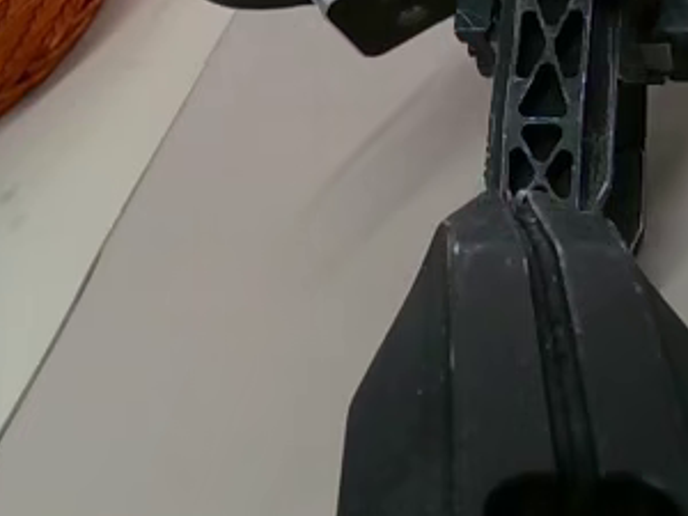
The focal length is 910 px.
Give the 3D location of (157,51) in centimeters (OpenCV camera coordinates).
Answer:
(-9.7, -10.8, 47.6)

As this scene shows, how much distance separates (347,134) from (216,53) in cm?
12.9

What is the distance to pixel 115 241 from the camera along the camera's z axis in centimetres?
38.9

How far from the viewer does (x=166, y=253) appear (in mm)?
362

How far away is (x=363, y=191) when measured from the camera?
31.7 cm

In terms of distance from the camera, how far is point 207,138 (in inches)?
15.65

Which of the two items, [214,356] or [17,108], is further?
[17,108]

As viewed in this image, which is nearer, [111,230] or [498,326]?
[498,326]

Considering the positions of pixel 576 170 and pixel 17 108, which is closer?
pixel 576 170

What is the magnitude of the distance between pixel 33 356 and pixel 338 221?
0.462ft

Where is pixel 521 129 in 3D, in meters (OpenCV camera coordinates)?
(0.039, -0.028, 0.196)

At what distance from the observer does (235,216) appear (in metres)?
0.351

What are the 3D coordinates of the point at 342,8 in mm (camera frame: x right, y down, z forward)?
(0, -67, 240)

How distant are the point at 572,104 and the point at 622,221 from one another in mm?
41

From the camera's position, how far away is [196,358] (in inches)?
12.36

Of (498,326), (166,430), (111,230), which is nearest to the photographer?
(498,326)

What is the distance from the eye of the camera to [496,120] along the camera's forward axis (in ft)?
0.655

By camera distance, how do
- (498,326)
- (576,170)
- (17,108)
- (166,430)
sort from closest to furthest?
(498,326)
(576,170)
(166,430)
(17,108)

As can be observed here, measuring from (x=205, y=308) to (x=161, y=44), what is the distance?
0.672ft

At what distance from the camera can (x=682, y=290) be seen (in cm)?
22.2

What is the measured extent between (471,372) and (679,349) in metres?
0.017

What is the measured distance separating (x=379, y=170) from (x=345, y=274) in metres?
0.043

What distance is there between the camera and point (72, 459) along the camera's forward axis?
0.320 meters
